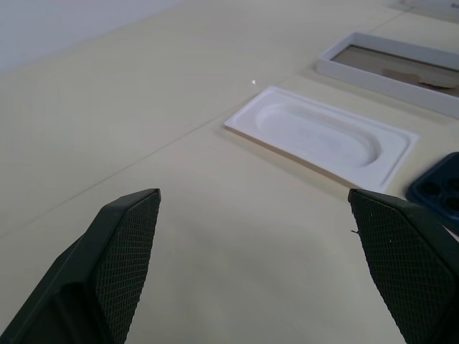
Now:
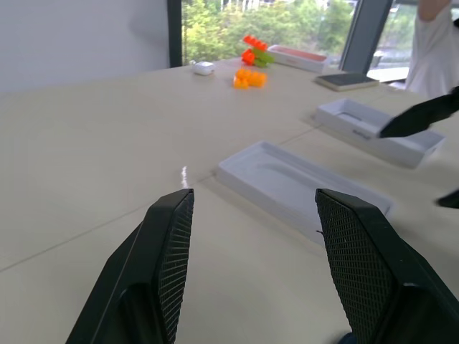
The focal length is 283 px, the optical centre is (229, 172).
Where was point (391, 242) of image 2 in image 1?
on the gripper
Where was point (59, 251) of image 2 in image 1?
[216, 119]
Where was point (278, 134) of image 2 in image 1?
[371, 19]
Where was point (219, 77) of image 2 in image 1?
out of view
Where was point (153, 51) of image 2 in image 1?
out of view
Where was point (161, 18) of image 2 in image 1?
out of view
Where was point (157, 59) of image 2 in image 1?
out of view
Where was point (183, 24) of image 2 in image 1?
out of view
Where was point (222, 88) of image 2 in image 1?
out of view
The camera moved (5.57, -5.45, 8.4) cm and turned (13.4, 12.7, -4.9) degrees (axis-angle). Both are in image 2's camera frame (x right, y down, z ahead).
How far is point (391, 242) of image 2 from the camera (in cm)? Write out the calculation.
Same point in image 1: it moves with the camera, so can't triangulate
Estimated depth ≈ 6.5 cm
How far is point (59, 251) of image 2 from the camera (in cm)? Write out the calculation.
Same point in image 1: (216, 119)
Lens distortion: small
Without the rotation = (216, 119) rotated by (-13.4, -12.7, 4.9) degrees = (154, 182)
Shift in x = 154 - 59 = 95 px
Pixels from centre = 154 - 229 = -75 px
Depth = (focal length * move right - pixels from centre * move ahead) / shift = (283 * 5.57 - (-75) * 8.4) / 95 = (1576.31 - (-630)) / 95 = 2206.31 / 95 = 23.2 cm
